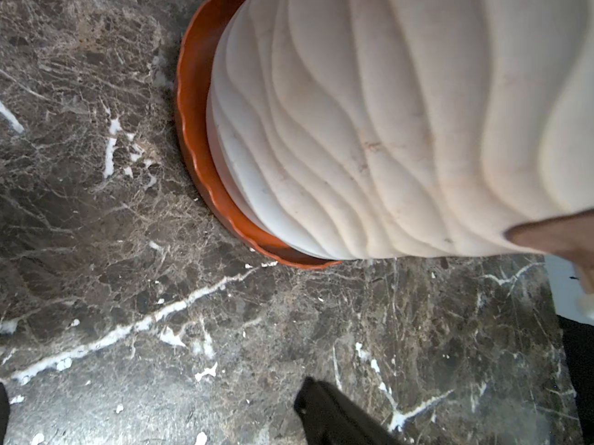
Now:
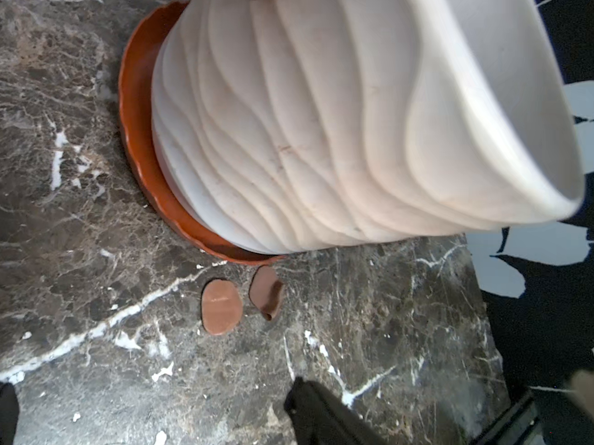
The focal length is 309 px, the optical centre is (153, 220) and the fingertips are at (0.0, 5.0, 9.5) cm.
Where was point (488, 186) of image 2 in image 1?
out of view
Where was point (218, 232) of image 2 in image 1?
[274, 232]
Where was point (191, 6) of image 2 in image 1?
out of view
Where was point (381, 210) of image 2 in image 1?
[486, 220]
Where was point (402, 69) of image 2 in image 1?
[552, 56]
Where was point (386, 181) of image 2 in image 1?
[502, 188]
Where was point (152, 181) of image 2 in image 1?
[206, 174]
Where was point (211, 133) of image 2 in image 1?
[281, 125]
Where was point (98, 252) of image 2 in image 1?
[147, 244]
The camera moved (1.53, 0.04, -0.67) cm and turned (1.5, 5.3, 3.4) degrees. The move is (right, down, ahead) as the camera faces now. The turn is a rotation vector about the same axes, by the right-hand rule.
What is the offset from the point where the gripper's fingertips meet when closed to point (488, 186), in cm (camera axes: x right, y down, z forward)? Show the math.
Match in image 1: out of view, so can't triangulate
Depth ≈ 9.9 cm
Right of the camera = (x - centre x) × depth / focal length = (488 - 153) × 9.9 / 309 = 10.7 cm
Down from the camera = (y - centre y) × depth / focal length = (186 - 220) × 9.9 / 309 = -1.1 cm
From the fingertips = (right, down, depth) - fingertips = (10.7, -1.1, 9.9) - (0.0, 5.0, 9.5) = (10.7, -6.1, 0.4) cm
Between the fingers? no
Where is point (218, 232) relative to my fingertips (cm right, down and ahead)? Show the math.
Match in image 1: (274, 232)
Lens distortion: small
Without the rotation = (274, 232) rotated by (-1.5, -5.3, -3.4) degrees = (243, 233)
Parallax in x = 243 - 218 = 25 px
Pixels from centre = 243 - 153 = 90 px
Depth = (focal length × move right - pixels from centre × move ahead) / parallax = (309 × 1.53 - 90 × (-0.67)) / 25 = (472.77 - (-60.3)) / 25 = 533.07 / 25 = 21.3 cm
Right of the camera = (x - centre x) × depth / focal length = (218 - 153) × 21.3 / 309 = 4.5 cm
Down from the camera = (y - centre y) × depth / focal length = (232 - 220) × 21.3 / 309 = 0.8 cm
From the fingertips = (right, down, depth) - fingertips = (4.5, 0.8, 21.3) - (0.0, 5.0, 9.5) = (4.5, -4.2, 11.8) cm
Between the fingers? no
